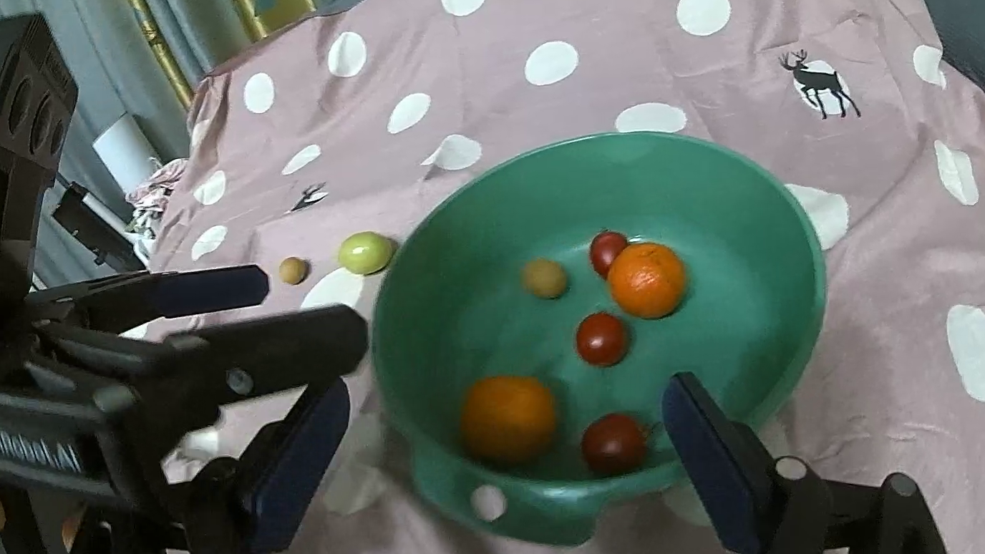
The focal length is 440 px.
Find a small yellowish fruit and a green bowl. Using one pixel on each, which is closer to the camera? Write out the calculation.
Small yellowish fruit: pixel (545, 279), depth ≈ 26.9 cm
Green bowl: pixel (806, 250), depth ≈ 15.1 cm
Depths: 15.1 < 26.9
Closer: green bowl
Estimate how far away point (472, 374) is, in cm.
24.4
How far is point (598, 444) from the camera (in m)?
0.178
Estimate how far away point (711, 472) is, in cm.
7.9
